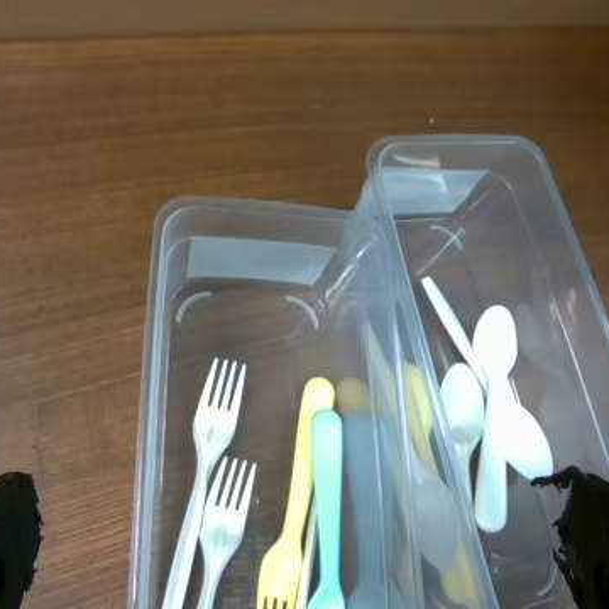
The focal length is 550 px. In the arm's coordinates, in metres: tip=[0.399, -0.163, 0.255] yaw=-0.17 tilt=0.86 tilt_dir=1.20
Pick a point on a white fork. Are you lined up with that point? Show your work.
White fork: at (219, 405)
Where the gripper would land if lowered straight down: (201, 517)
Offset right in the image: about 0.007 m
Offset up in the image: about 0.070 m
Image right, in the arm's axes = (cos(yaw), sin(yaw)) = (cos(-0.17), sin(-0.17)) = (0.986, -0.169)
Image up, in the arm's axes = (-sin(yaw), cos(yaw)) = (0.169, 0.986)
Move = offset right * image right + offset up * image up = 0.007 * (0.986, -0.169) + 0.070 * (0.169, 0.986) = (0.019, 0.068) m
Goal = tip + move = (0.399, -0.163) + (0.019, 0.068) = (0.418, -0.095) m
Distance to move = sqrt(0.019^2 + 0.068^2) = 0.071 m
Lined up (within 0.02 m)? 0.071 >= 0.02, so no
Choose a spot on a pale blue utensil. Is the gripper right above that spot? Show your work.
Pale blue utensil: at (327, 437)
Where the gripper would land if lowered straight down: (201, 517)
Offset right in the image: about 0.077 m
Offset up in the image: about 0.051 m
Image right, in the arm's axes = (cos(yaw), sin(yaw)) = (cos(-0.17), sin(-0.17)) = (0.986, -0.169)
Image up, in the arm's axes = (-sin(yaw), cos(yaw)) = (0.169, 0.986)
Move = offset right * image right + offset up * image up = 0.077 * (0.986, -0.169) + 0.051 * (0.169, 0.986) = (0.085, 0.037) m
Goal = tip + move = (0.399, -0.163) + (0.085, 0.037) = (0.484, -0.126) m
Distance to move = sqrt(0.085^2 + 0.037^2) = 0.093 m
Lined up (within 0.02 m)? 0.093 >= 0.02, so no
